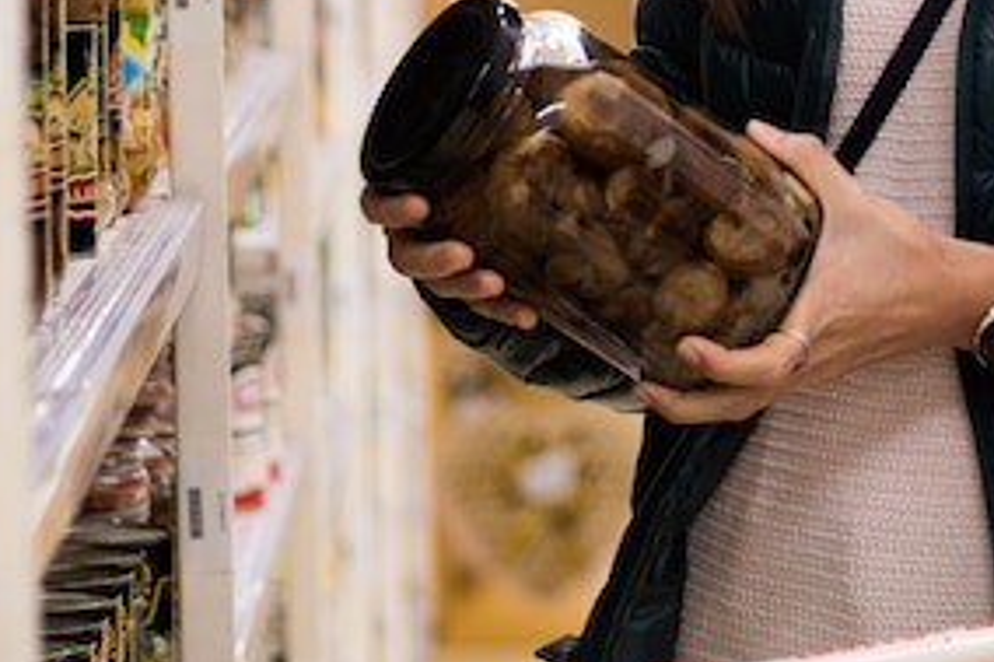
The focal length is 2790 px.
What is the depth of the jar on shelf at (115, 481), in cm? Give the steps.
Opposite edges: (117, 440), (116, 523)
True span ≈ 6.4 cm
Span in pixels = √((117 − 116)² + (523 − 440)²) = 83 px
Depth = focal length × true span ÷ span in pixels = 2790 × 6.4 ÷ 83 = 215.1 cm
